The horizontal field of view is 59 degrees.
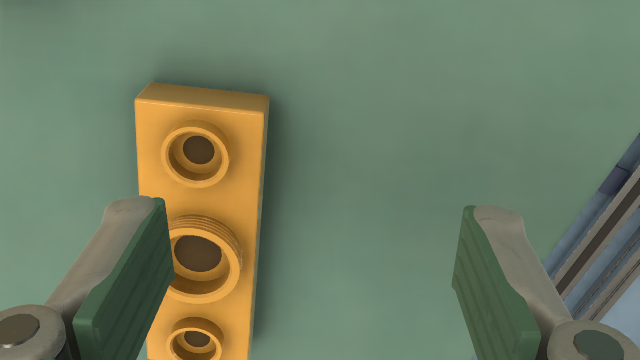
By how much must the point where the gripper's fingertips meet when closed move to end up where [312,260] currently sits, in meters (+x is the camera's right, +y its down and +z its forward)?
(-0.002, 0.018, 0.126)

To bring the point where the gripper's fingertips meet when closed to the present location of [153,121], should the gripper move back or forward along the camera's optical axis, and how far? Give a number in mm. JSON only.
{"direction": "forward", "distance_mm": 73}

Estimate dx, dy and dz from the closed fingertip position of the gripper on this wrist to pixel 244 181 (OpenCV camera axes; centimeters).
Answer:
(-2.8, -1.9, 8.4)

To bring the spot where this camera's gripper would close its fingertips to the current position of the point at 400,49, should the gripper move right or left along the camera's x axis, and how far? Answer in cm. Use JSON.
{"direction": "right", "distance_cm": 3.2}

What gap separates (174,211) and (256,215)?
33mm

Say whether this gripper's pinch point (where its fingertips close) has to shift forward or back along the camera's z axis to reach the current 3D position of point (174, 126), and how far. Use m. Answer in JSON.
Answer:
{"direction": "forward", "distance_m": 0.074}

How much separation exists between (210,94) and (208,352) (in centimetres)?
12.3

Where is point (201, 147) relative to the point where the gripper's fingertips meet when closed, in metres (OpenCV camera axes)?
(-0.043, -0.032, 0.078)

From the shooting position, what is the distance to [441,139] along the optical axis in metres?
0.231

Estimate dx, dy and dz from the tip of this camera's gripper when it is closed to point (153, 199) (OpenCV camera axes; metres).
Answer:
(-0.038, -0.015, 0.001)

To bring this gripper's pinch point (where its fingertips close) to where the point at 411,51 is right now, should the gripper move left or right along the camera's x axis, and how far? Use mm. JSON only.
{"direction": "right", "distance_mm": 37}

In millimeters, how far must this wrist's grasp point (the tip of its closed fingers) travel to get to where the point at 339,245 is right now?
123

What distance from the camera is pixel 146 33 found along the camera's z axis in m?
0.213

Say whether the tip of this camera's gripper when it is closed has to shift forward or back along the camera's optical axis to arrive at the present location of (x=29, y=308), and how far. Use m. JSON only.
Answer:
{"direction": "back", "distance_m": 0.035}

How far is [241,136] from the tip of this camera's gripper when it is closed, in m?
0.088

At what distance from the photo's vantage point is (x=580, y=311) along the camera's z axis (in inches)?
48.82

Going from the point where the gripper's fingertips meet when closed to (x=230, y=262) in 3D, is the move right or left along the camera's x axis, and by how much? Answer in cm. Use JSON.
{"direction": "left", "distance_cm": 3.4}

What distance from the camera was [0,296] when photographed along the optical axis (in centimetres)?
27.6

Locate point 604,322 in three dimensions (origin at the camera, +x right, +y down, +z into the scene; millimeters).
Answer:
(652, 326, 1287)

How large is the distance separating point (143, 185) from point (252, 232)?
4.7 cm
